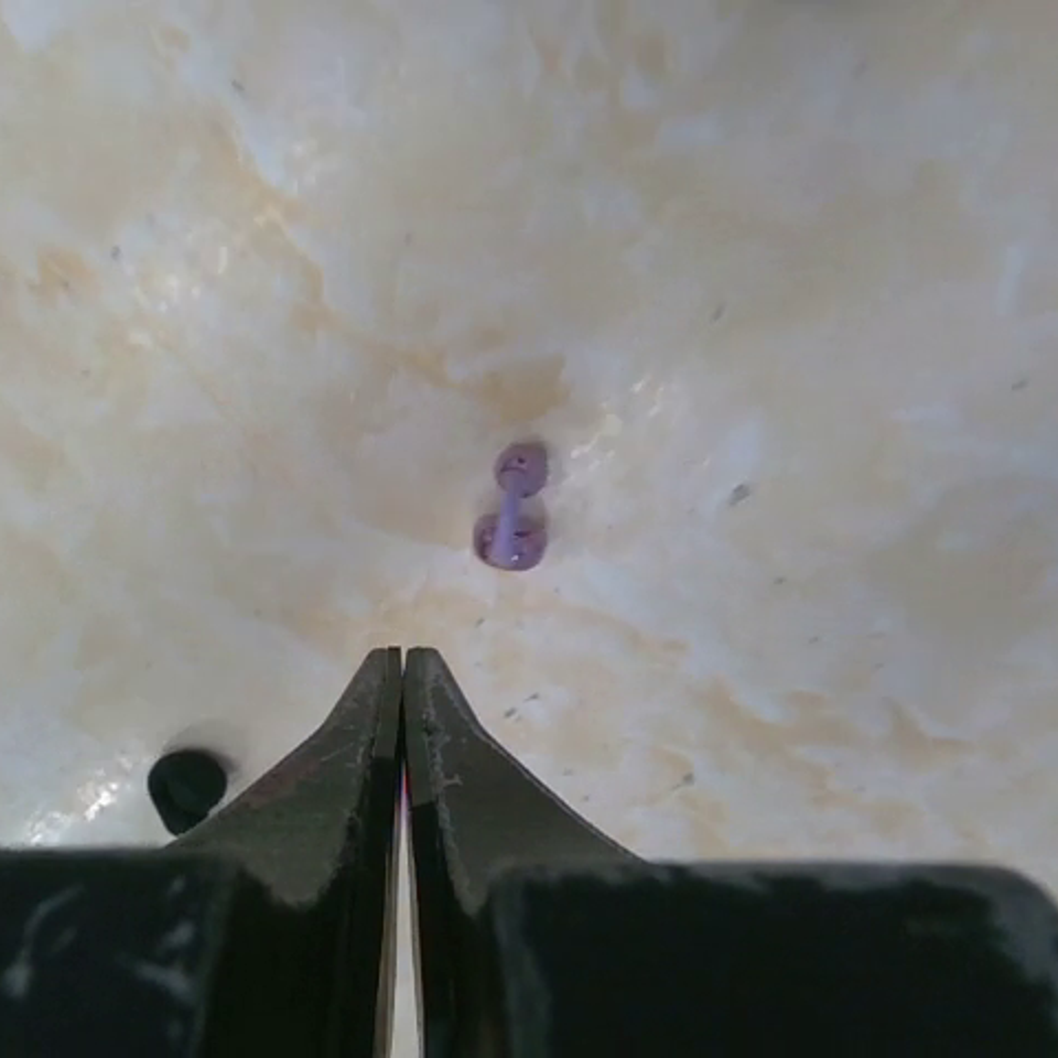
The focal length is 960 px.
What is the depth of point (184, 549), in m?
0.25
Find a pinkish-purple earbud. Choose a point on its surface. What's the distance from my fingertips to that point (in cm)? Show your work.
Where the fingertips would meet: pixel (404, 667), depth ≈ 14.9 cm
Pinkish-purple earbud: pixel (510, 534), depth ≈ 23.8 cm
Ahead = object depth − fingertip depth = 23.8 − 14.9 = 8.9 cm
Right of the fingertips ≈ 2.4 cm
Down from the fingertips ≈ -2.1 cm
Straight-line distance = √(ahead² + right² + down²) = √(8.9² + 2.4² + (-2.1)²) = 9.5 cm
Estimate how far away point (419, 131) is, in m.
0.21
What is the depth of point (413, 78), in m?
0.20
